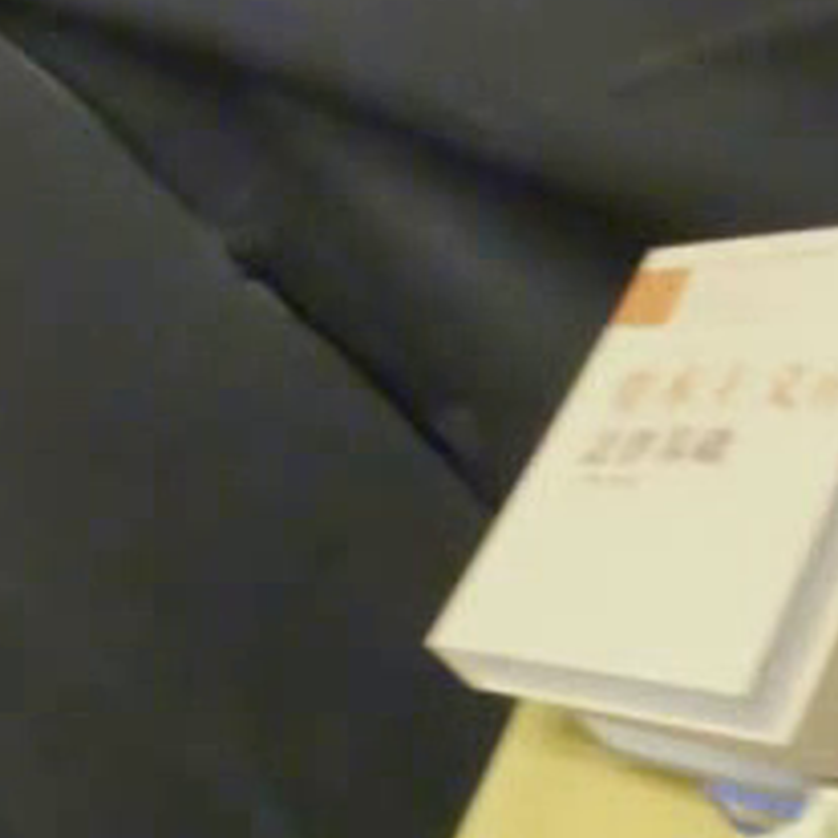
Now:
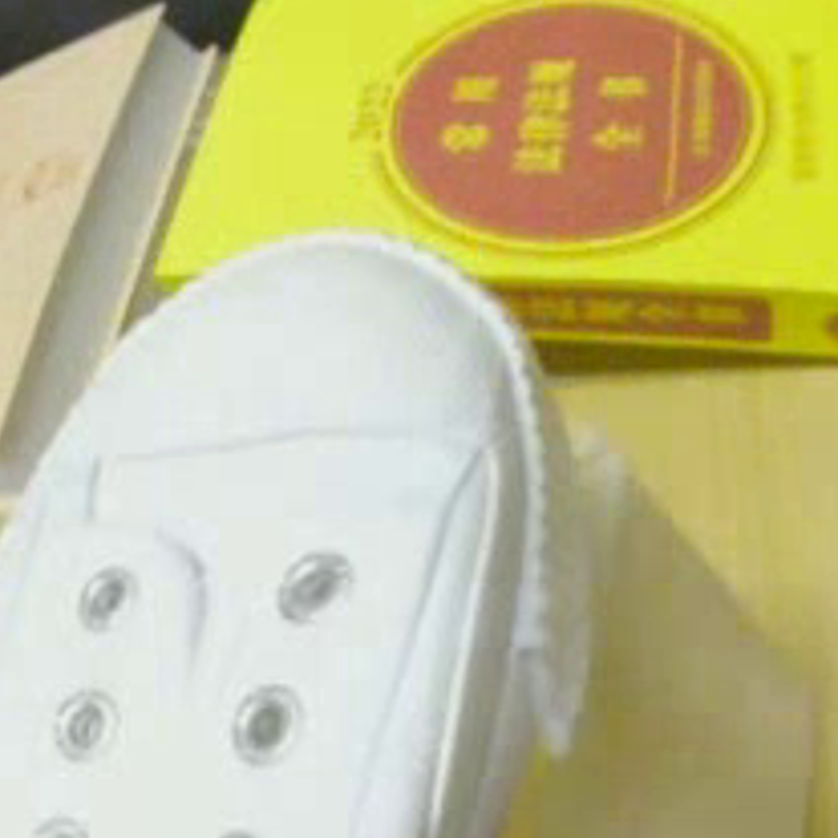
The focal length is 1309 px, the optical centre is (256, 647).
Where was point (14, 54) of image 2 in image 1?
[728, 217]
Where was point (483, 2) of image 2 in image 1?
out of view
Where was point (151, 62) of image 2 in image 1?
out of view
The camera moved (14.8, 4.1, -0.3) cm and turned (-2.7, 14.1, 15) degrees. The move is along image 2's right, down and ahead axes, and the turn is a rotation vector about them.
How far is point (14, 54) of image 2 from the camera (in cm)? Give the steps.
Same point in image 1: (728, 217)
Lens distortion: too large to triangulate
Depth: about 67.0 cm
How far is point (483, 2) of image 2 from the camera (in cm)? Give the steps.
Same point in image 1: out of view, so can't triangulate
Depth: about 44.2 cm
